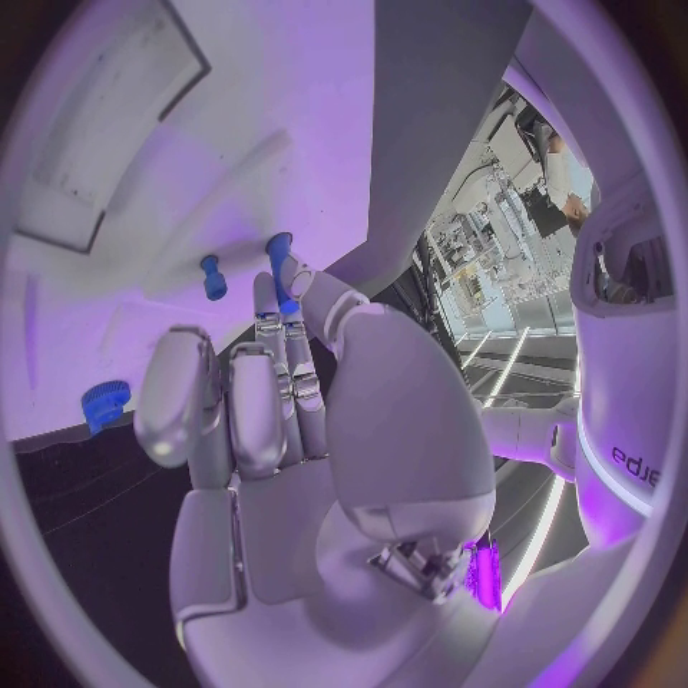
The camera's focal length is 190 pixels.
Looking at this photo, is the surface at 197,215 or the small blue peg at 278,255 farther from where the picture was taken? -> small blue peg at 278,255
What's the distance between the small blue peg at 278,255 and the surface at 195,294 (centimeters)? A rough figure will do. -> 7
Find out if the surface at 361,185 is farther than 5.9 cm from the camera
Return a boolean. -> true
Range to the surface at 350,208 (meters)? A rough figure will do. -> 0.16
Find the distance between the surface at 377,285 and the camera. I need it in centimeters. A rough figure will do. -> 55
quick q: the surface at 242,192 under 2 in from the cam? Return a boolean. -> false
